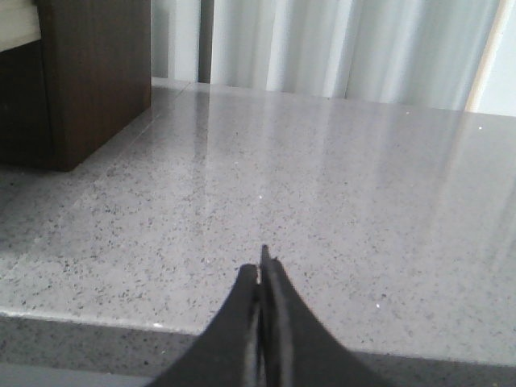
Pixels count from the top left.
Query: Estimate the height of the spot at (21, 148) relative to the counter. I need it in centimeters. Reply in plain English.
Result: Measured up from the counter, the spot at (21, 148) is at 2.1 cm.
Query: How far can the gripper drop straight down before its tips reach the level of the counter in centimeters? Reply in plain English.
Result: The fingertips are 8.8 cm off the counter.
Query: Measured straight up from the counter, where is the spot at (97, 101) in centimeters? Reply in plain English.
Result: Relative to the counter, the height of the spot at (97, 101) is 5.0 cm.
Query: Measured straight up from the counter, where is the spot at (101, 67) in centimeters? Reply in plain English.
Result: Relative to the counter, the height of the spot at (101, 67) is 8.2 cm.
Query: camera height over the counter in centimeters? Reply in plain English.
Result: The lens's height over the counter is 16.6 cm.
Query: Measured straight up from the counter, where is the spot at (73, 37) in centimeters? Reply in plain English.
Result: Relative to the counter, the height of the spot at (73, 37) is 11.5 cm.
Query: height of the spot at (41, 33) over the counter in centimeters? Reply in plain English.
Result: Relative to the counter, the height of the spot at (41, 33) is 12.0 cm.
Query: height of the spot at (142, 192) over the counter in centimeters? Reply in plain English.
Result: Measured up from the counter, the spot at (142, 192) is at 0.0 cm.
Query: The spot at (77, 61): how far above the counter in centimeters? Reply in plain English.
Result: The spot at (77, 61) is 9.5 cm above the counter.
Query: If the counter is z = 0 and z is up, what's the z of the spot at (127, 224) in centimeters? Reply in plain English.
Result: Relative to the counter, the height of the spot at (127, 224) is 0.0 cm.
